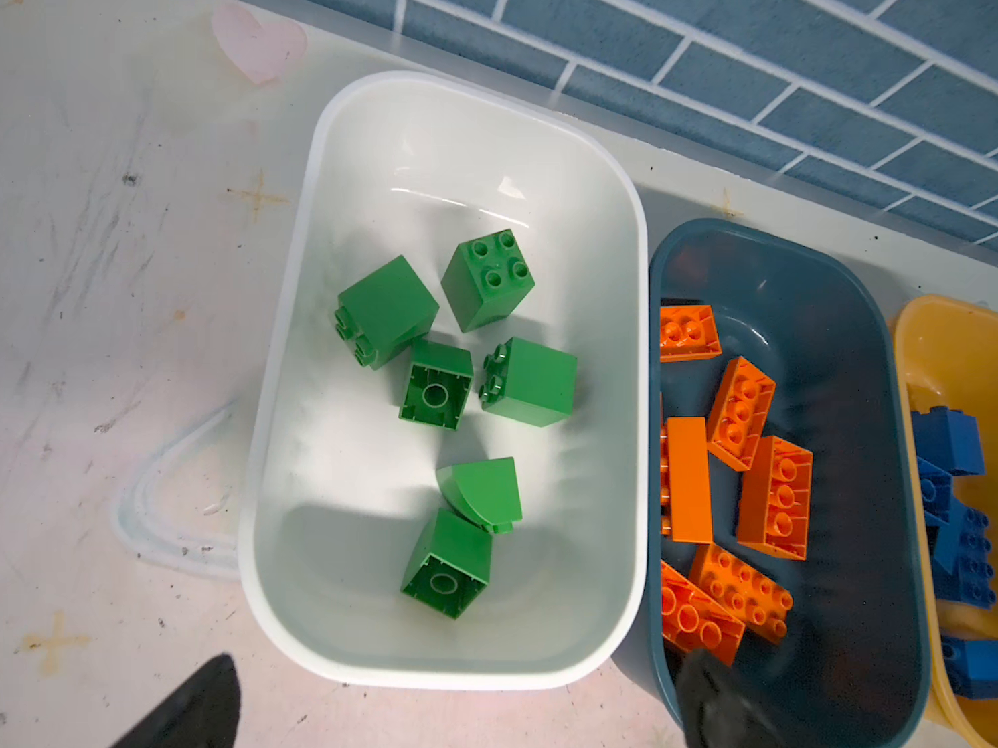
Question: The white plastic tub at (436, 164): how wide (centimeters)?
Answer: 16.4 cm

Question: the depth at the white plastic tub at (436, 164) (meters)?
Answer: 0.249 m

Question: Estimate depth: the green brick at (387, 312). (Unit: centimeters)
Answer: 21.9 cm

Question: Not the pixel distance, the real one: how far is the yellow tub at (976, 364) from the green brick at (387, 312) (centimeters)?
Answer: 41.5 cm

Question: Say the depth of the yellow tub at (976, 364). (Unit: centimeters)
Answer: 32.0 cm

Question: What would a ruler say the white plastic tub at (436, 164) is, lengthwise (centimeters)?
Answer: 24.4 cm

